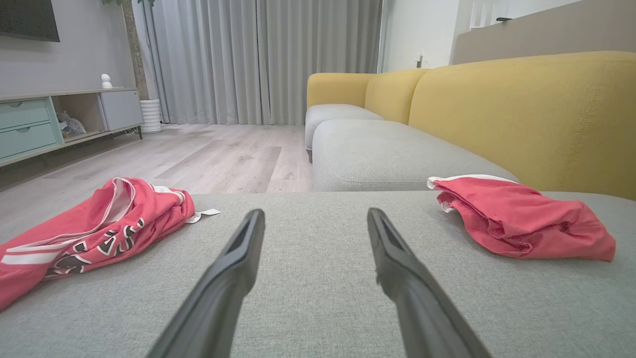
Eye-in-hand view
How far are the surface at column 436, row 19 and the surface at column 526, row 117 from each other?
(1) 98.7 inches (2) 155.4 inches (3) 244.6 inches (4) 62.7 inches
(4) 62.7 inches
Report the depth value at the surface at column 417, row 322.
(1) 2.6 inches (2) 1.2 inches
(1) 2.6 inches
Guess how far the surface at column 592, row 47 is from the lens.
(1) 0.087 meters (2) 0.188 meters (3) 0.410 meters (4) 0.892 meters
(4) 0.892 meters
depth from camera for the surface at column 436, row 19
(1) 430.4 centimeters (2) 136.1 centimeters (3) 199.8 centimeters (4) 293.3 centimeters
(3) 199.8 centimeters
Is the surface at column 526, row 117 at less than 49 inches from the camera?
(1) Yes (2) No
(1) Yes
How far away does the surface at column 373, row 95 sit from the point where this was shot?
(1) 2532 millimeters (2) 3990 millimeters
(1) 2532 millimeters
